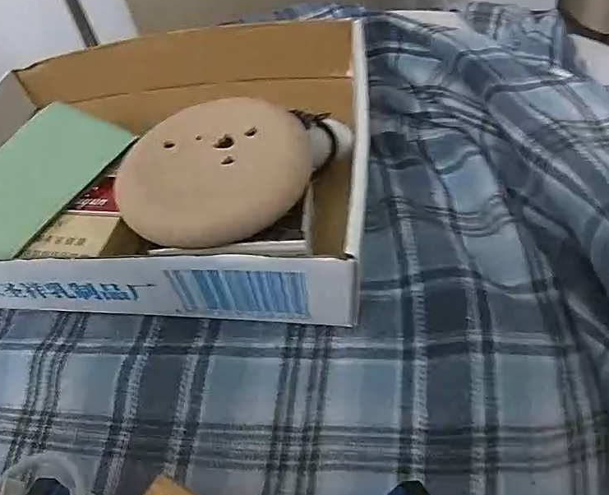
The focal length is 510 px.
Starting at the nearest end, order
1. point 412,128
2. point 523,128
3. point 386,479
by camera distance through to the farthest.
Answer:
point 386,479 < point 523,128 < point 412,128

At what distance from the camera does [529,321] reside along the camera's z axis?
18.1 cm

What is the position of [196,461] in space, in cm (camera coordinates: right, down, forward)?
(-3.6, 7.2, 15.6)

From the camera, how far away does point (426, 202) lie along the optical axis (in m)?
0.228

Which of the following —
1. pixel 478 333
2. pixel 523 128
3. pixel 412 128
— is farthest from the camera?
pixel 412 128

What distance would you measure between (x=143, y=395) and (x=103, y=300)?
0.044m

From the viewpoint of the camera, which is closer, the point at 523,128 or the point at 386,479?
the point at 386,479

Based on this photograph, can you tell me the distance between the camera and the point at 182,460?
157 millimetres

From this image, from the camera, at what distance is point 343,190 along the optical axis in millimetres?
224

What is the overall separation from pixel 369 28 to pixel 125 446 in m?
0.284

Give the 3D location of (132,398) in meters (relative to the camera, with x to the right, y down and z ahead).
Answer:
(-0.063, 0.055, 0.173)

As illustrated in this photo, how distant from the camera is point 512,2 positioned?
3.602 ft

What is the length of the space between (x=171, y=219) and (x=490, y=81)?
160 millimetres

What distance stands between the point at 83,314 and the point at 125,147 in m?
0.082

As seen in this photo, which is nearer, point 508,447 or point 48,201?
point 508,447

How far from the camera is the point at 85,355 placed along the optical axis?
18.7 centimetres

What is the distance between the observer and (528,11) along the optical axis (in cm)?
33.7

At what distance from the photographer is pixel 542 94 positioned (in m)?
0.223

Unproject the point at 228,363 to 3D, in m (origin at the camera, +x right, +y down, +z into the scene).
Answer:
(-0.028, 0.042, 0.180)

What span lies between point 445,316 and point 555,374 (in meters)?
0.048

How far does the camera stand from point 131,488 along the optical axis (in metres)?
0.150

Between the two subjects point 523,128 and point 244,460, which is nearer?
point 244,460

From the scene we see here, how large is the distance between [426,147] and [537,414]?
151 mm
